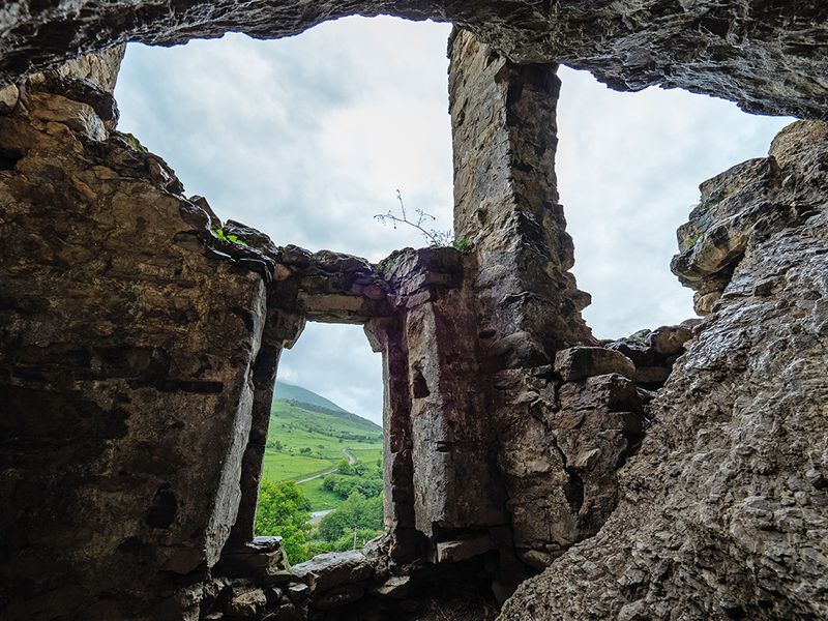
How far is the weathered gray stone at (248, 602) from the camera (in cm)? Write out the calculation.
Opposite edges: (228, 604), (266, 604)
Physical size ≈ 21.6 cm
Size in the image = 266 − 228 = 38 px
Focal length ≈ 400 px
Distance from the camera = focal length × physical size / size in the image = 400 × 21.6 / 38 = 227.4 cm
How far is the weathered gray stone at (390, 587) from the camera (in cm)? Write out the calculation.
Opposite edges: (374, 590), (407, 589)
Physical size ≈ 22.3 cm
Size in the image = √((407 − 374)² + (590 − 589)²) = 33 px
Distance from the camera = focal length × physical size / size in the image = 400 × 22.3 / 33 = 270.3 cm
